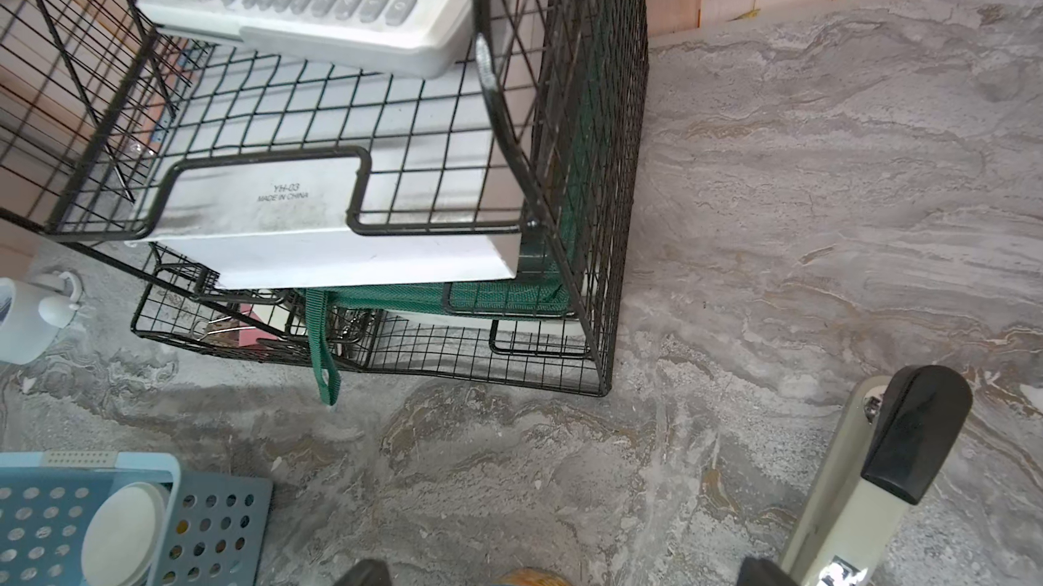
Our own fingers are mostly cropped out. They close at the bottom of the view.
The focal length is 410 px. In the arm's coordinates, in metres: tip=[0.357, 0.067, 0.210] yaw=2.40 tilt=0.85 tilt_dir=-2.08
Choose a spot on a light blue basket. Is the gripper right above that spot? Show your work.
Light blue basket: at (191, 557)
Where the gripper would land: (643, 535)
Gap right in the image ≈ -0.306 m
Gap up in the image ≈ -0.018 m
Image right, in the arm's axes = (cos(yaw), sin(yaw)) = (cos(2.40), sin(2.40)) = (-0.737, 0.675)
Image up, in the arm's axes = (-sin(yaw), cos(yaw)) = (-0.675, -0.737)
Move = gap right · image right + gap up · image up = -0.306 · (-0.737, 0.675) + (-0.018) · (-0.675, -0.737) = (0.238, -0.193) m
Target = tip + move = (0.357, 0.067) + (0.238, -0.193) = (0.595, -0.126) m
Distance to move = √(0.238² + (-0.193)²) = 0.306 m
Lined up (within 0.02 m)? 0.306 ≥ 0.02, so no
